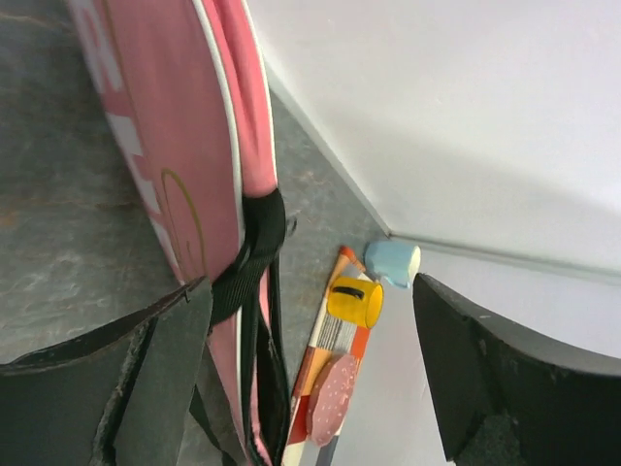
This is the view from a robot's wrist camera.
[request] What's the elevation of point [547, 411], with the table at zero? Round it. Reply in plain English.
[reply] It's 33 centimeters up.
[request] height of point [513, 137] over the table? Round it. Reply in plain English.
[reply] It's 28 centimeters up.
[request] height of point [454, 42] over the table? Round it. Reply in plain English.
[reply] Its height is 23 centimeters.
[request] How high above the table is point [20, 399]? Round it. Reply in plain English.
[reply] It's 26 centimeters up.
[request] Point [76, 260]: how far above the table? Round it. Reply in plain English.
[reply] It's 0 centimeters up.
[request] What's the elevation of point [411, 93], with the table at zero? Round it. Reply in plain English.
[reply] Its height is 16 centimeters.
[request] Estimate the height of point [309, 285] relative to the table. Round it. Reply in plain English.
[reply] It's 0 centimeters up.
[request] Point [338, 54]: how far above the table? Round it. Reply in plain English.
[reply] Its height is 9 centimeters.
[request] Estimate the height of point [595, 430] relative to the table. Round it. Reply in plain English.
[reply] Its height is 33 centimeters.
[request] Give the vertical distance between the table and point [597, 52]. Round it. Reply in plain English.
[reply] It's 35 centimeters up.
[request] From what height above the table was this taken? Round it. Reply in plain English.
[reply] The camera is at 32 centimeters.
